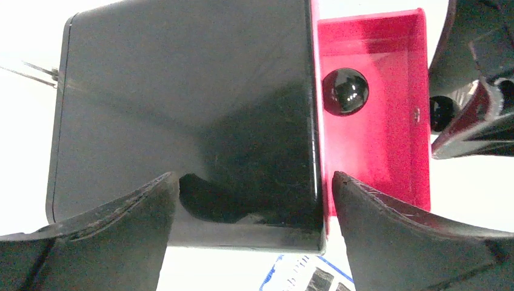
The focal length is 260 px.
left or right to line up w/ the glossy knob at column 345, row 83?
Right.

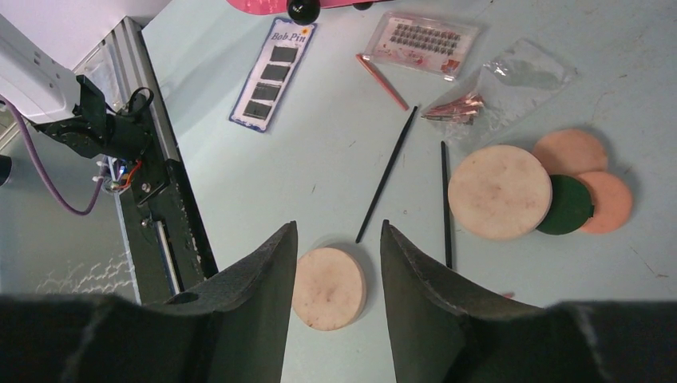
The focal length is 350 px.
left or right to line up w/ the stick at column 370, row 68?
Right.

